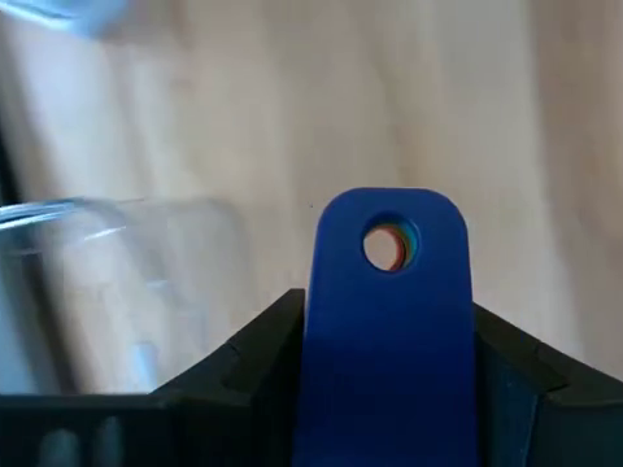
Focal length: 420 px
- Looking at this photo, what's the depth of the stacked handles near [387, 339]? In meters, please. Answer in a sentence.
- The camera is 0.079 m from the stacked handles near [387, 339].
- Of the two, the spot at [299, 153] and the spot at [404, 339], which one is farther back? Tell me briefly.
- The spot at [299, 153].
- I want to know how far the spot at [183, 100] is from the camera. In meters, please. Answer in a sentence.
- I'd say 0.252 m.
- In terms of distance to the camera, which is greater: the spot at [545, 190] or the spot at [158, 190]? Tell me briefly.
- The spot at [158, 190].
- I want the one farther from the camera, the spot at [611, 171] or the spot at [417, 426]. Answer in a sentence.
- The spot at [611, 171] is farther.
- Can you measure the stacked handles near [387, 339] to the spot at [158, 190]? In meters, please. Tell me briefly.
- Close to 0.222 m.
